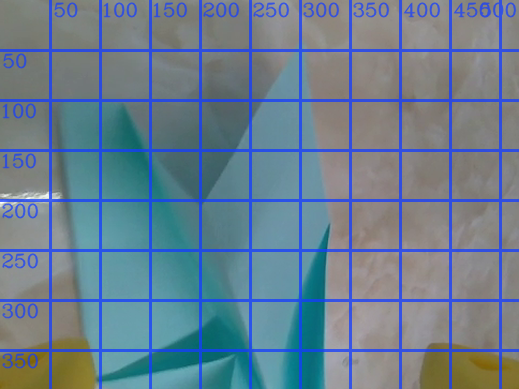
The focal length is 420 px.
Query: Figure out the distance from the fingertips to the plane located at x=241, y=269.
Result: 86 millimeters.
